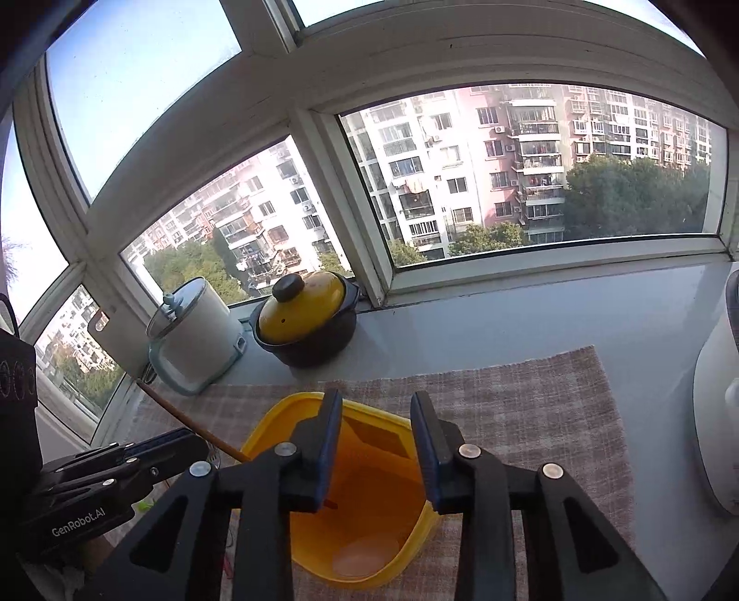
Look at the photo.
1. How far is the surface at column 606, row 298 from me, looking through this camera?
33.1 cm
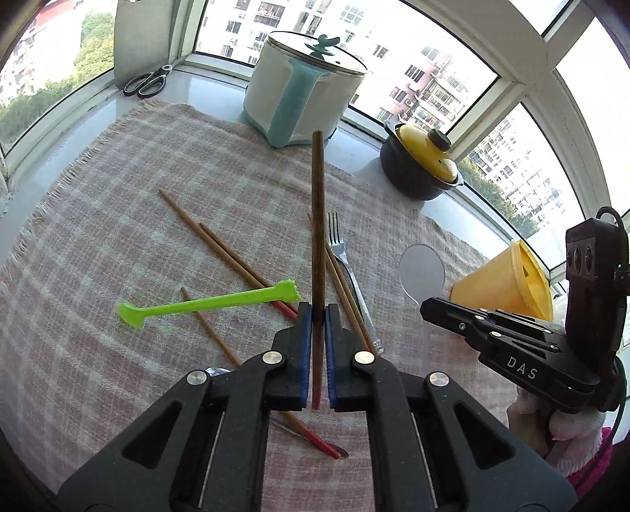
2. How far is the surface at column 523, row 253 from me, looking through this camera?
27.9 cm
